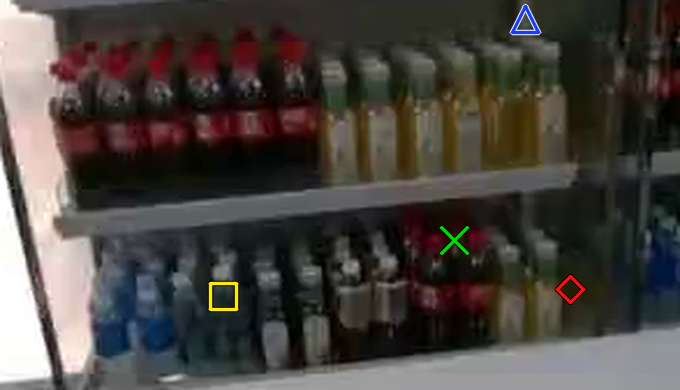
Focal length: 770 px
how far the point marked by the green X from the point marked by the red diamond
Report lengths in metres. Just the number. 0.24
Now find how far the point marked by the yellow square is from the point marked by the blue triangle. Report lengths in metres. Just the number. 0.87
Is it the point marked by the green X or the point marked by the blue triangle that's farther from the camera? point marked by the blue triangle
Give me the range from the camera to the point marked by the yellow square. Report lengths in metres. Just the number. 1.33
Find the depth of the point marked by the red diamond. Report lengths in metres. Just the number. 1.42
